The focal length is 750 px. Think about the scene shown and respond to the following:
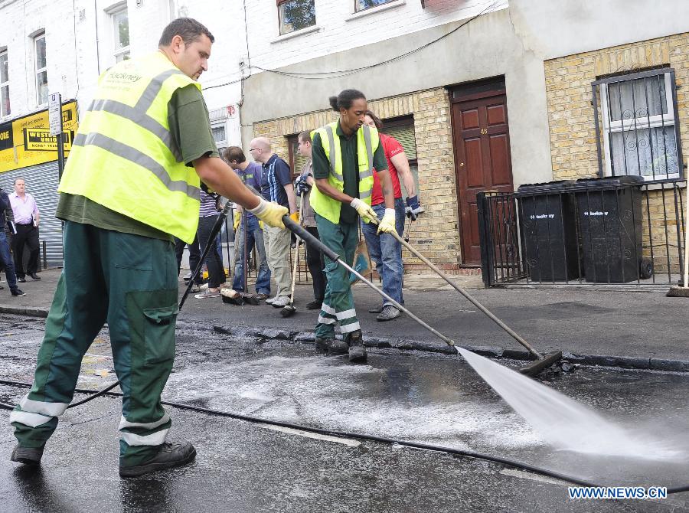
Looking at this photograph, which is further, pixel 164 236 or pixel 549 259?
pixel 549 259

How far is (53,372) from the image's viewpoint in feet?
11.2

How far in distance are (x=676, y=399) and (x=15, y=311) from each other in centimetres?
907

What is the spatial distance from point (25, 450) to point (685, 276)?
7015mm

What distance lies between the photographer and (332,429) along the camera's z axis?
384 cm

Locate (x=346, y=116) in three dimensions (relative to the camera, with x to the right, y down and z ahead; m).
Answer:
(0.02, -1.10, 5.91)

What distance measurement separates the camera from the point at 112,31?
61.0 ft

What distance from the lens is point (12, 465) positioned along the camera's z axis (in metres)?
3.45

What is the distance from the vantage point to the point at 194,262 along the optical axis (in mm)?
10672

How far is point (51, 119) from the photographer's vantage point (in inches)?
436

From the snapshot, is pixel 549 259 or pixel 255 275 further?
pixel 255 275

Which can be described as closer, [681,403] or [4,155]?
[681,403]

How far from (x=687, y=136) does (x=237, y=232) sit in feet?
20.0

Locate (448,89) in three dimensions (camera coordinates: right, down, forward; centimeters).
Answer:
(165, -263, 1187)

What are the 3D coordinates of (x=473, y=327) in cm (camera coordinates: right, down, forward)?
(116, 63, 672)

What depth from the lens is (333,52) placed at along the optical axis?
13273mm

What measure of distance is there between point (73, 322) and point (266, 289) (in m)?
6.70

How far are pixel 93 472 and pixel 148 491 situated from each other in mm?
404

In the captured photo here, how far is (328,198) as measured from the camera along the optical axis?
606 cm

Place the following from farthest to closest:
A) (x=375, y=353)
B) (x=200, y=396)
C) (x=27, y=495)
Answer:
1. (x=375, y=353)
2. (x=200, y=396)
3. (x=27, y=495)

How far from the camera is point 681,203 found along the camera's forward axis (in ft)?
30.0

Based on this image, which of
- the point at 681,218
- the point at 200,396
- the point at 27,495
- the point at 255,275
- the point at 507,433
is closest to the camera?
the point at 27,495

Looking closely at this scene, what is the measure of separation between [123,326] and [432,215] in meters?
9.19
